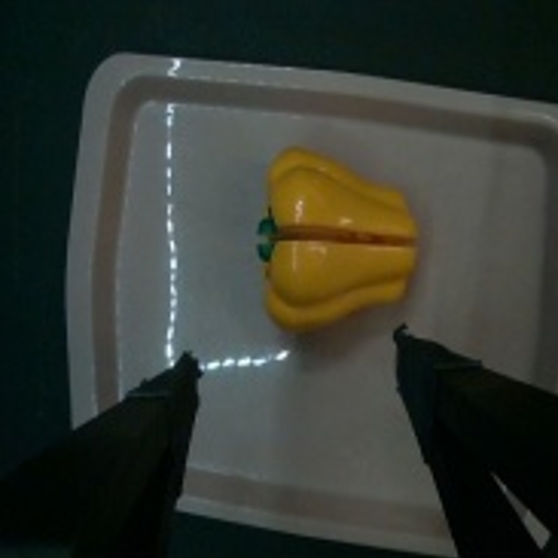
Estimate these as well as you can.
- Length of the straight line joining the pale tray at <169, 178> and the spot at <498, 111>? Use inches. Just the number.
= 5.6
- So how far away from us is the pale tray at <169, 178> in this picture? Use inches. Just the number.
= 8.4
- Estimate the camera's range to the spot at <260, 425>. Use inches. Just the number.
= 8.6
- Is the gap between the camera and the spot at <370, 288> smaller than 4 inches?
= No.
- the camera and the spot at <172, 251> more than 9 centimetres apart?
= Yes.
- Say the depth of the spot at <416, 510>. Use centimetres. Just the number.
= 21.2
